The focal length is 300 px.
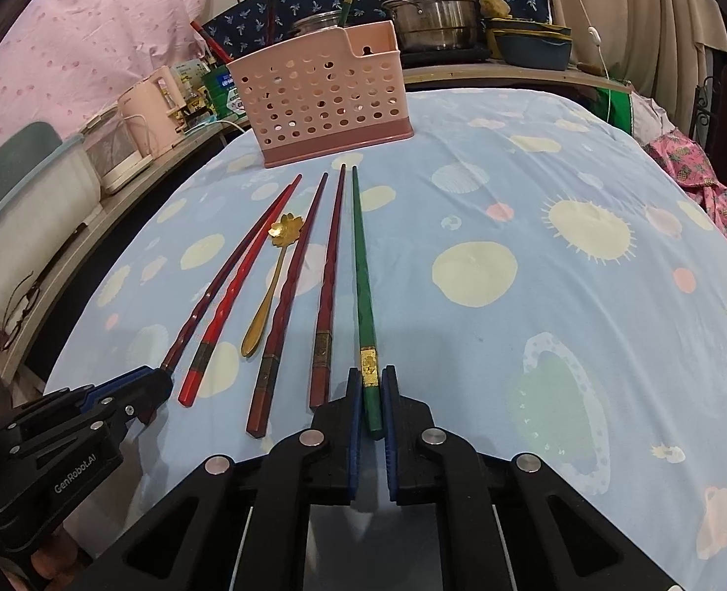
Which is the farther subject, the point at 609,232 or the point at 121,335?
the point at 121,335

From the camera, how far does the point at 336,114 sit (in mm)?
289

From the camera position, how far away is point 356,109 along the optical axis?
28.8 centimetres

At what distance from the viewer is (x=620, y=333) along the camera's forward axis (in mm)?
106

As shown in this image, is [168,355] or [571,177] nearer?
[168,355]

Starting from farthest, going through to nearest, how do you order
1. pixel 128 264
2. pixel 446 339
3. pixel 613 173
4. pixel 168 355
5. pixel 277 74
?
pixel 128 264, pixel 277 74, pixel 613 173, pixel 168 355, pixel 446 339

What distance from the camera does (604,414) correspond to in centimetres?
8.7

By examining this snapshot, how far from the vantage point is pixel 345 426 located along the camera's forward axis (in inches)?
3.32

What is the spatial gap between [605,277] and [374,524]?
0.531 ft

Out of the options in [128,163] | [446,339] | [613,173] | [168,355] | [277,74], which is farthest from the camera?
[128,163]

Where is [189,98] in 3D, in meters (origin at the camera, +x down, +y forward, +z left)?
(-0.729, 0.821, 0.648)

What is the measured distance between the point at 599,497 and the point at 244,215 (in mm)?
315

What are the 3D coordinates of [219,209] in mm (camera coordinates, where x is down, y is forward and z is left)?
(-92, 293, 154)

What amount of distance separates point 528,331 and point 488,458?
0.236ft

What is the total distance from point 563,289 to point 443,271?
65 mm

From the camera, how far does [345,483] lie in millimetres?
64

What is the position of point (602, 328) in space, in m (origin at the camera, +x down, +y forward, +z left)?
(0.015, 0.111, -0.112)

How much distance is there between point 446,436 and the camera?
0.244 ft

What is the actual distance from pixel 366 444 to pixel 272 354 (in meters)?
0.06

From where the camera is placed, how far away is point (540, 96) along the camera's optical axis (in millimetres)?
394

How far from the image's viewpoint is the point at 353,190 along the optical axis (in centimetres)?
23.7

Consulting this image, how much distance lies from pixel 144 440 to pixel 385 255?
18.1 centimetres
